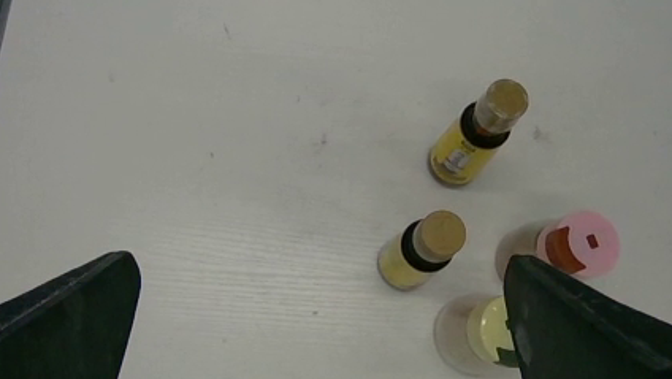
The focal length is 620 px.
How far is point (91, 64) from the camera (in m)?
0.536
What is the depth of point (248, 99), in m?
0.538
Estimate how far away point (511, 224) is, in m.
0.526
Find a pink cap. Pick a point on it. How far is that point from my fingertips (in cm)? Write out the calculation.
Where the fingertips would meet: pixel (321, 264), depth ≈ 14.9 cm
Pink cap: pixel (580, 246), depth ≈ 41.7 cm
Forward = object depth − fingertip depth = 41.7 − 14.9 = 26.8 cm
Right of the fingertips ≈ 16.5 cm
Down from the fingertips ≈ 1.9 cm
Straight-line distance = √(forward² + right² + down²) = √(26.8² + 16.5² + 1.9²) = 31.5 cm
